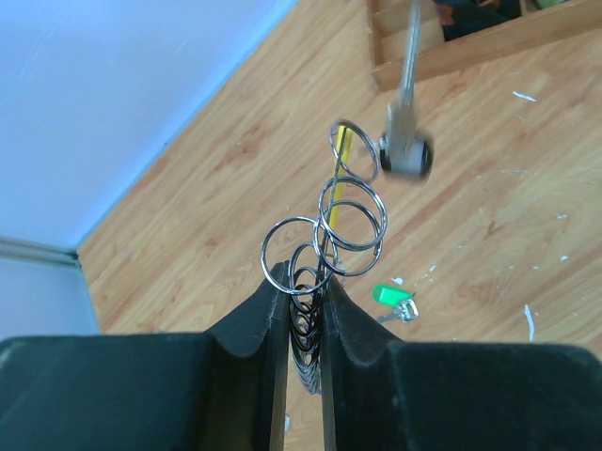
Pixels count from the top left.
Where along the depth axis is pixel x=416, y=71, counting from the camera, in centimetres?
around 46 cm
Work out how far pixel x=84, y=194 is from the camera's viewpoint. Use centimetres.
around 72 cm
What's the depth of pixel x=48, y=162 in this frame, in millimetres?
around 634 mm
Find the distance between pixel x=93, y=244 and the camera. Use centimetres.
around 75 cm
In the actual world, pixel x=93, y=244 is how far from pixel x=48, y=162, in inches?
around 7 in
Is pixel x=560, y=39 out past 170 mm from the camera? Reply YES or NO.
YES
